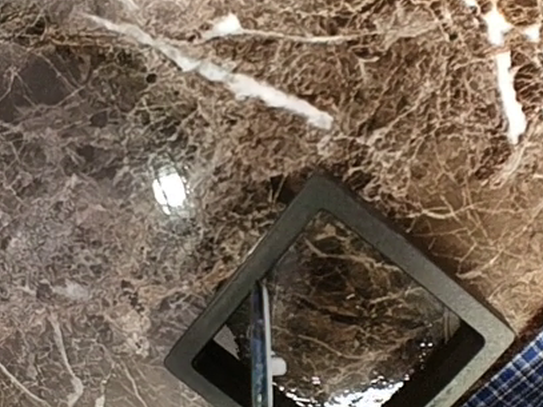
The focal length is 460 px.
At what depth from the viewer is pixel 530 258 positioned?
12.0 centimetres

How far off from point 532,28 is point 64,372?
0.193 m

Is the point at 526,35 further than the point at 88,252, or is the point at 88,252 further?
the point at 88,252

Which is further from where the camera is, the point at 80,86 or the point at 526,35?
the point at 80,86

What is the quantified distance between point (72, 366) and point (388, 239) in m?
0.118

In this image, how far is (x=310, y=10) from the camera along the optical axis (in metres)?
0.122

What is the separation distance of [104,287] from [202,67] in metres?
0.076

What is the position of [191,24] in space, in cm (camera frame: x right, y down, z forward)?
(-2.3, -5.3, 12.8)

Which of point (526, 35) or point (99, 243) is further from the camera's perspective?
point (99, 243)

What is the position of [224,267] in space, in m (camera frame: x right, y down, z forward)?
(-0.014, 0.019, 0.134)

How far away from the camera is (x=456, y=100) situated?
0.391ft

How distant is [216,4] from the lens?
126mm

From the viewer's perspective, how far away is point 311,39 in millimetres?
123

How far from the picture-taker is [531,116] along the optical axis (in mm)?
116

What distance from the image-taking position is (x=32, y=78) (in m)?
0.137

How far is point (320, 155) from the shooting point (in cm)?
12.6

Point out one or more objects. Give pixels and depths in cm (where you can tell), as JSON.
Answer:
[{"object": "open black square box", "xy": [408, 252], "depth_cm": 10.4}, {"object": "brooch", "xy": [262, 339]}]

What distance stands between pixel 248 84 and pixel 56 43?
6.8cm
